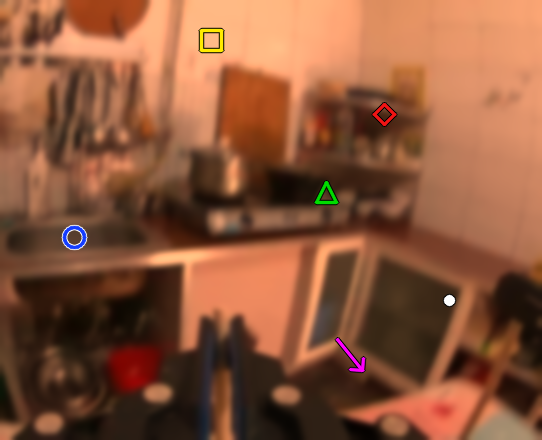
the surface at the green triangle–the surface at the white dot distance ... 3.5 ft
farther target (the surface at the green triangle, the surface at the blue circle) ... the surface at the green triangle
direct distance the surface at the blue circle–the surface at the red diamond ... 5.8 ft
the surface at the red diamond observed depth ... 6.4 ft
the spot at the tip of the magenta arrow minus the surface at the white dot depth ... 1.0 ft
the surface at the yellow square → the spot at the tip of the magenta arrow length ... 5.7 ft
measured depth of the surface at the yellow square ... 4.8 ft
